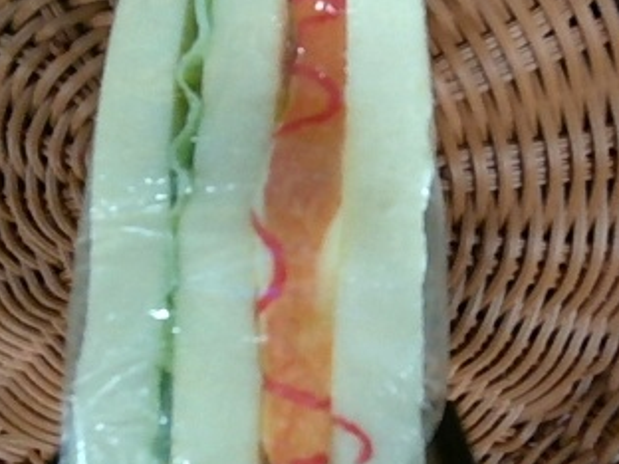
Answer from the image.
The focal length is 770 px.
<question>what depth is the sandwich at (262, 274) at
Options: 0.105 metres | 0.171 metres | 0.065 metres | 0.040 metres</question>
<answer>0.105 metres</answer>
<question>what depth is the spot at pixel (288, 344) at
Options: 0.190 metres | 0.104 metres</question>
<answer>0.104 metres</answer>
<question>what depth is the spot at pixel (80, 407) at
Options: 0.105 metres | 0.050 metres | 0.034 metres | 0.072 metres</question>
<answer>0.105 metres</answer>
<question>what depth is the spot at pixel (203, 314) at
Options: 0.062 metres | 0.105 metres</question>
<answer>0.105 metres</answer>
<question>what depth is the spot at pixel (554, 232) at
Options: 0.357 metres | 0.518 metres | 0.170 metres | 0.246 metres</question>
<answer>0.170 metres</answer>
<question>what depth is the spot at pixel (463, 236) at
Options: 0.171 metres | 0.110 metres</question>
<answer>0.171 metres</answer>
